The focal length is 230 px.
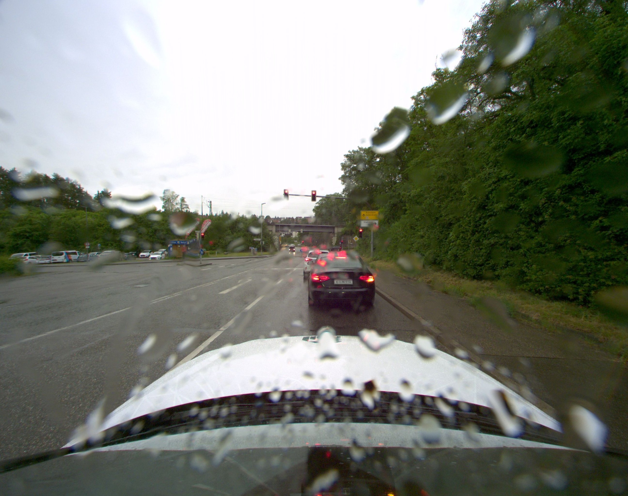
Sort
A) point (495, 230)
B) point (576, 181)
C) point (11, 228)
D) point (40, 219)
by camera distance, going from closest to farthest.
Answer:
point (576, 181)
point (495, 230)
point (11, 228)
point (40, 219)

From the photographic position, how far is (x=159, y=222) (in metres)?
57.4

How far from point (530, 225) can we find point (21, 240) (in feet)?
259

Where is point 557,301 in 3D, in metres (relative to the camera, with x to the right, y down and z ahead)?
(5.24, 1.18, 5.15)

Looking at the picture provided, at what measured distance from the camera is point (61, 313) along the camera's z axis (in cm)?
576

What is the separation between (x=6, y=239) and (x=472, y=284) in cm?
7879

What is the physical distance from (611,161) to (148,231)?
65.3 metres

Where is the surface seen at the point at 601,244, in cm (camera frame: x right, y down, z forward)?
(529, -4, 439)

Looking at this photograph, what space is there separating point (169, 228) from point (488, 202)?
213ft

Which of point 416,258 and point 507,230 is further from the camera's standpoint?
point 416,258

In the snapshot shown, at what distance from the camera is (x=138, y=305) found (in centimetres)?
641

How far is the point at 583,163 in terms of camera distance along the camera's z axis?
4672mm

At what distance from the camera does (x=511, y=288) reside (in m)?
6.51

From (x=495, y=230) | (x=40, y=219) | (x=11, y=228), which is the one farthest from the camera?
(x=40, y=219)

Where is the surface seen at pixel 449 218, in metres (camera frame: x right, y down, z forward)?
(5.31, -1.13, 9.49)

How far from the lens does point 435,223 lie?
11.1 metres

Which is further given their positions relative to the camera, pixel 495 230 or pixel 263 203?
pixel 263 203

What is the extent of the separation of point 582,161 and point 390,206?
630 inches

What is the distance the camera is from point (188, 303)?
6575mm

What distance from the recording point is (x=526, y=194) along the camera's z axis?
609 cm

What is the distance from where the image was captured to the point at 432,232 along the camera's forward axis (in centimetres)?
1095

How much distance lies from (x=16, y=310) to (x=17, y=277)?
16.8 metres

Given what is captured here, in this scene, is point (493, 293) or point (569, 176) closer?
point (569, 176)
